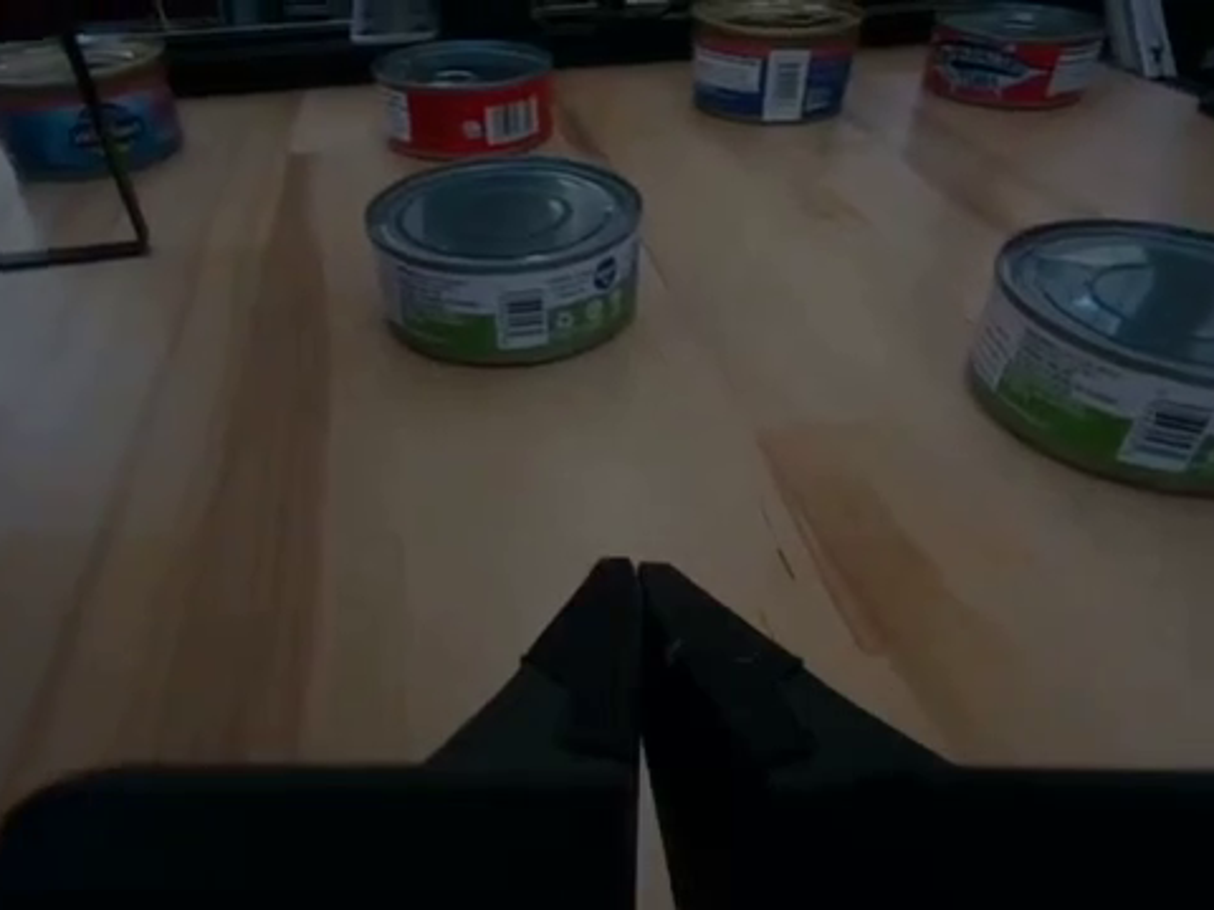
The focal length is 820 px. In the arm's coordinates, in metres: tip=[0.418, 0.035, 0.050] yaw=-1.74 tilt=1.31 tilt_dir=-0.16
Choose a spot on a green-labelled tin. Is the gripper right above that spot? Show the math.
Green-labelled tin: at (1172, 362)
Where the gripper would land: (650, 801)
Offset right in the picture ~ 0.119 m
Offset up in the picture ~ 0.078 m
Picture right, in the arm's axes = (cos(yaw), sin(yaw)) = (cos(-1.74), sin(-1.74)) = (-0.168, -0.986)
Picture up, in the arm's axes = (-sin(yaw), cos(yaw)) = (0.986, -0.168)
Move = offset right * picture right + offset up * picture up = 0.119 * (-0.168, -0.986) + 0.078 * (0.986, -0.168) = (0.057, -0.130) m
New position = tip + move = (0.418, 0.035) + (0.057, -0.130) = (0.475, -0.095) m
Length of the move = sqrt(0.057**2 + (-0.130)**2) = 0.142 m
Lined up (within 0.02 m)? 0.142 >= 0.02, so no
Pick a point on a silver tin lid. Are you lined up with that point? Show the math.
Silver tin lid: at (514, 213)
Where the gripper would land: (650, 801)
Offset right in the picture ~ -0.028 m
Offset up in the picture ~ 0.167 m
Picture right, in the arm's axes = (cos(yaw), sin(yaw)) = (cos(-1.74), sin(-1.74)) = (-0.168, -0.986)
Picture up, in the arm's axes = (-sin(yaw), cos(yaw)) = (0.986, -0.168)
Move = offset right * picture right + offset up * picture up = -0.028 * (-0.168, -0.986) + 0.167 * (0.986, -0.168) = (0.169, 0.000) m
New position = tip + move = (0.418, 0.035) + (0.169, 0.000) = (0.587, 0.035) m
Length of the move = sqrt(0.169**2 + 0.000**2) = 0.169 m
Lined up (within 0.02 m)? 0.169 >= 0.02, so no
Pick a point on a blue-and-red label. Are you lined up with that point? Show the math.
Blue-and-red label: at (767, 84)
Where the gripper would land: (650, 801)
Offset right in the picture ~ 0.082 m
Offset up in the picture ~ 0.351 m
Picture right, in the arm's axes = (cos(yaw), sin(yaw)) = (cos(-1.74), sin(-1.74)) = (-0.168, -0.986)
Picture up, in the arm's axes = (-sin(yaw), cos(yaw)) = (0.986, -0.168)
Move = offset right * picture right + offset up * picture up = 0.082 * (-0.168, -0.986) + 0.351 * (0.986, -0.168) = (0.332, -0.140) m
New position = tip + move = (0.418, 0.035) + (0.332, -0.140) = (0.750, -0.105) m
Length of the move = sqrt(0.332**2 + (-0.140)**2) = 0.360 m
Lined up (within 0.02 m)? 0.360 >= 0.02, so no
